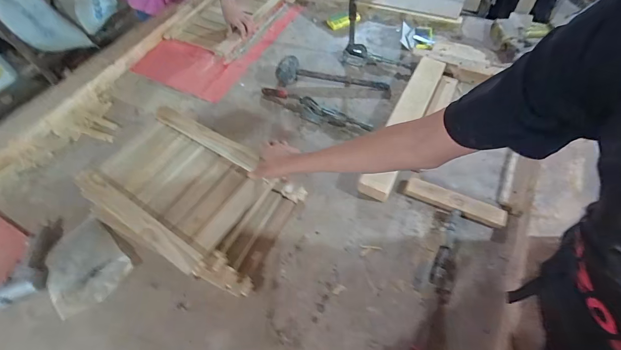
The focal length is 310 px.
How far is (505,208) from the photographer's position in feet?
2.494

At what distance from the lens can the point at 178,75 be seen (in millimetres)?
1151

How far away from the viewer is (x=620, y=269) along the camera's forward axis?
225 mm

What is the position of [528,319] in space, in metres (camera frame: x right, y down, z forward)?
(0.416, 0.275, 0.584)

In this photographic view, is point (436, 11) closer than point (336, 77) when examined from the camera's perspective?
No

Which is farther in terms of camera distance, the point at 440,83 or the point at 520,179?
the point at 440,83

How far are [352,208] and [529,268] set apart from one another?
0.396 meters

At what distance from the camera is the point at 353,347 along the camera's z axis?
2.035 ft

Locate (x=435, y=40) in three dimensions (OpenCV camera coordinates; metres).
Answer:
(0.458, -0.492, 1.119)

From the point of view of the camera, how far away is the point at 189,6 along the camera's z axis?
1.301m

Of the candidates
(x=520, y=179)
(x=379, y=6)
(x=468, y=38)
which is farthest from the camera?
(x=379, y=6)

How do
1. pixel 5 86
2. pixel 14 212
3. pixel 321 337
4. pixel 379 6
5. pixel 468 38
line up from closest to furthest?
pixel 321 337 < pixel 14 212 < pixel 468 38 < pixel 379 6 < pixel 5 86

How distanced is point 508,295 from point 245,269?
1.768 feet

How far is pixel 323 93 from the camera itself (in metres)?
1.031

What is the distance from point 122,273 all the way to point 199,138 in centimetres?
37.9

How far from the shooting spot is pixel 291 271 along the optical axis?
71.2 centimetres

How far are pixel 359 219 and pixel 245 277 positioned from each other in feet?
1.006

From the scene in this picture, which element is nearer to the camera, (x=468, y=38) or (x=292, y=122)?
(x=292, y=122)

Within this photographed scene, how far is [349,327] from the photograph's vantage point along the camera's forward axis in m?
0.637

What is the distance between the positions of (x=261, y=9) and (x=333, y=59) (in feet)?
1.579

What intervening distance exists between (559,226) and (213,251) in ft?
2.464

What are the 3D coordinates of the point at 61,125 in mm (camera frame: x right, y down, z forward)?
(-822, -164, 1009)

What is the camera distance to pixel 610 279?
0.781 ft
